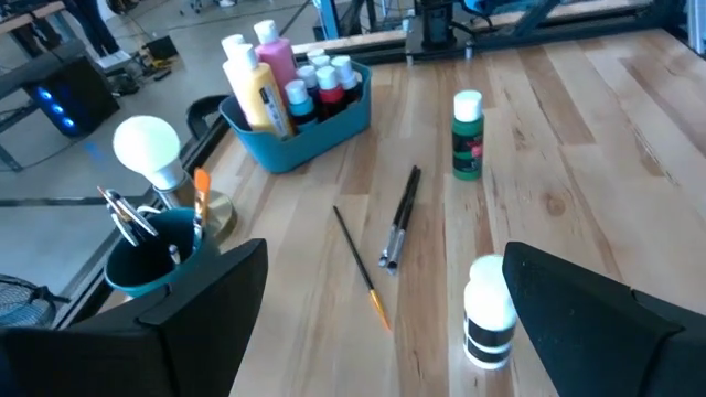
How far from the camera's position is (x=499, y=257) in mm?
215

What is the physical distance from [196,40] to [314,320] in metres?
4.84

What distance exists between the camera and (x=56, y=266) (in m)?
1.81

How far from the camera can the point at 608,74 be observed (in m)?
0.52

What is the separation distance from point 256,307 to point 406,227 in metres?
0.29

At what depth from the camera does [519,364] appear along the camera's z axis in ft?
0.85

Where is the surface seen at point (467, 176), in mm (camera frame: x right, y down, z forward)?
(129, -28, 412)

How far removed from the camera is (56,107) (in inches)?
109.28

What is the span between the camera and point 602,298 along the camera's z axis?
0.07 meters

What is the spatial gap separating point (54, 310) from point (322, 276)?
141.5cm

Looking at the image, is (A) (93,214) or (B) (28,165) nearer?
(A) (93,214)

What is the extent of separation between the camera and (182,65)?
3.76m

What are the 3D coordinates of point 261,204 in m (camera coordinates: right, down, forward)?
(-0.119, 0.004, 0.459)

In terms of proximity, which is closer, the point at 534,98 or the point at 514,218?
the point at 514,218

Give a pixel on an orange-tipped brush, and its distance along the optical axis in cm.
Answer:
(201, 190), 24.4 cm

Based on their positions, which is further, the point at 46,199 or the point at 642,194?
the point at 46,199

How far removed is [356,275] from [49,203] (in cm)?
277.3

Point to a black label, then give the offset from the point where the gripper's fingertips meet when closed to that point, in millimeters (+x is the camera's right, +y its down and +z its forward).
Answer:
(489, 334), offset (76, 66, 117)

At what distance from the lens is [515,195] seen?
38.4 centimetres
